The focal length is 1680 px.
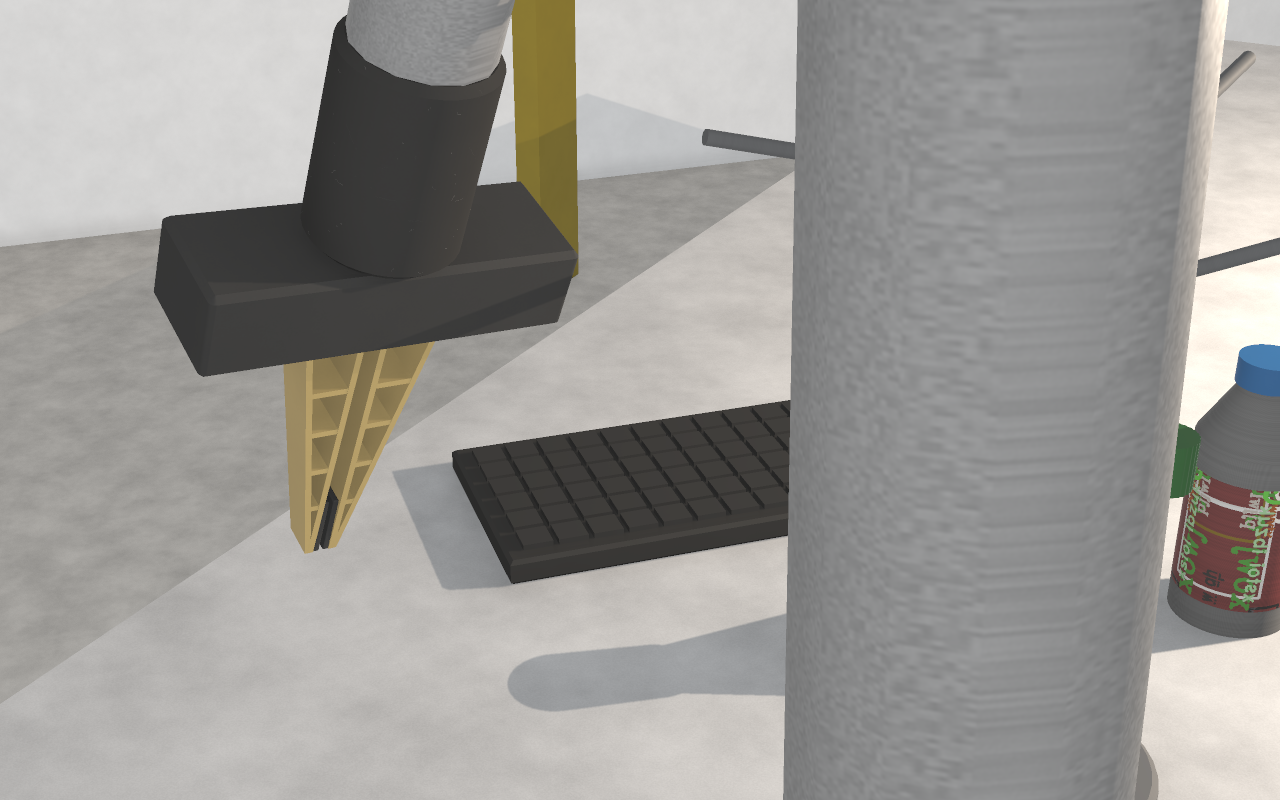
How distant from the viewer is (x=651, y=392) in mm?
1057

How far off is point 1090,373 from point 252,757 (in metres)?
0.600

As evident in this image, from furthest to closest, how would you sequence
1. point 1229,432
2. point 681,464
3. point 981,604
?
point 681,464
point 1229,432
point 981,604

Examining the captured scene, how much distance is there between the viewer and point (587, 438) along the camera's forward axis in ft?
3.159

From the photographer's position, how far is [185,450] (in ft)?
7.735

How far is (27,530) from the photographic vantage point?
7.081 feet

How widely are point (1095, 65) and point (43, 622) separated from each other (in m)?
1.962

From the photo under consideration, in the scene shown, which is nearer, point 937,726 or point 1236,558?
point 937,726

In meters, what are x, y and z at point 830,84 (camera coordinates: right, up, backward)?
(0.022, 0.036, -0.192)

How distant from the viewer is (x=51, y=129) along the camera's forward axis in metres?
3.019

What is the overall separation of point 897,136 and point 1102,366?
36 millimetres

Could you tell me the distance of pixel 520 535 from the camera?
865 mm

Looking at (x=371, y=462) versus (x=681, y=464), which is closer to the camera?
(x=371, y=462)

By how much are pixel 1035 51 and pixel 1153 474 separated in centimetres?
5.8

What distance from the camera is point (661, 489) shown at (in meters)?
0.909

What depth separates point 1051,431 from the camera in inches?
7.68

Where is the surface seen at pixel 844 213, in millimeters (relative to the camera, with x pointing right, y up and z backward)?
(24, 22, -195)

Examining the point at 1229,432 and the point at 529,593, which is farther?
the point at 529,593

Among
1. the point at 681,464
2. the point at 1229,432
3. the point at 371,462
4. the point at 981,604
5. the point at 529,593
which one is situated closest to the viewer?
the point at 981,604

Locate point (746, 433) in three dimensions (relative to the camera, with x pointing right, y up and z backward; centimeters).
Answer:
(6.1, -1.9, -96.9)

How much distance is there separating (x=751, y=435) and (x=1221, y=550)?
0.276m

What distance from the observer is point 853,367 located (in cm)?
20.1

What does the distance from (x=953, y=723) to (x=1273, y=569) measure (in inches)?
25.27
